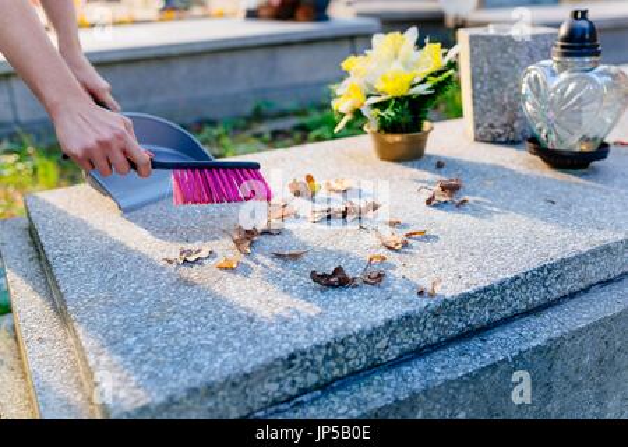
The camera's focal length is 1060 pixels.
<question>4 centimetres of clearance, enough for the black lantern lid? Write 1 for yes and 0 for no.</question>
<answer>0</answer>
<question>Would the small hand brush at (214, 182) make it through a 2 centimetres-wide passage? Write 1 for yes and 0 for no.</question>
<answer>0</answer>
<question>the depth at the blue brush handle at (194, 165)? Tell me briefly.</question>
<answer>The distance from the camera to the blue brush handle at (194, 165) is 142 centimetres.</answer>
